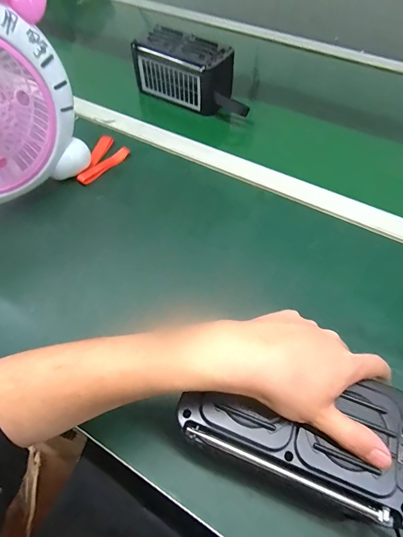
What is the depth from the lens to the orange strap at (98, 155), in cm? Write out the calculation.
Opposite edges: (113, 139), (82, 184)
Real size across the view: about 8.9 cm
Apparent size = sqrt((113 - 82)^2 + (184 - 139)^2) = 55 px
Focal length: about 330 px
Depth = focal length * real size / apparent size = 330 * 8.9 / 55 = 53.4 cm
